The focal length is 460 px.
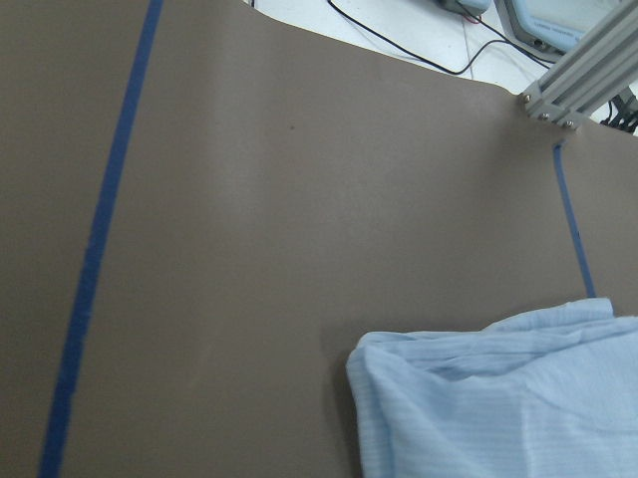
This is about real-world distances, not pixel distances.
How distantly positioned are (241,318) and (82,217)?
0.12 meters

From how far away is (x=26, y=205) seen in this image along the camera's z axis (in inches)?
10.90

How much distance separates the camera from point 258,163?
34.7 cm

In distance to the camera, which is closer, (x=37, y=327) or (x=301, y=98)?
(x=37, y=327)

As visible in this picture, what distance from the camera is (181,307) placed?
0.28 metres

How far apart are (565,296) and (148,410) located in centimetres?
33.8

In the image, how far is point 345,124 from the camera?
394mm

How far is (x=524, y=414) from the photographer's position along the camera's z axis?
1.078 ft

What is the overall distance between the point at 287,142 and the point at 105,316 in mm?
184

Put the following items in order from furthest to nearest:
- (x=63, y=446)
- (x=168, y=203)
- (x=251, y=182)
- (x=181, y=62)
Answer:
1. (x=181, y=62)
2. (x=251, y=182)
3. (x=168, y=203)
4. (x=63, y=446)

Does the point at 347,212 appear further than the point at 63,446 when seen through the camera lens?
Yes

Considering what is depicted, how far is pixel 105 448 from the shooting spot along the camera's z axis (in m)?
0.24

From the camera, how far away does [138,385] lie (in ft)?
0.84

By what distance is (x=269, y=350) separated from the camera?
0.29 meters

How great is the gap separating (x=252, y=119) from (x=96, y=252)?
0.511 ft

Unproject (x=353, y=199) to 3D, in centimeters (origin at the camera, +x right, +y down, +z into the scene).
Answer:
(2.7, -3.3, 36.3)

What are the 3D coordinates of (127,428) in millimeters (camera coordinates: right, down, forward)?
(-102, 99, 246)

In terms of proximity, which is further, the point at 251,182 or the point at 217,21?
the point at 217,21

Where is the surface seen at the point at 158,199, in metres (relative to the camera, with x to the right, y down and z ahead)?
(-0.107, -0.028, 0.307)

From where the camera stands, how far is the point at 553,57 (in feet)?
2.46

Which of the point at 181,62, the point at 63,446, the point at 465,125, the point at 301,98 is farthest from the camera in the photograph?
the point at 465,125

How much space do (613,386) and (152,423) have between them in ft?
1.13

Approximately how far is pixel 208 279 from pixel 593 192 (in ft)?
1.31
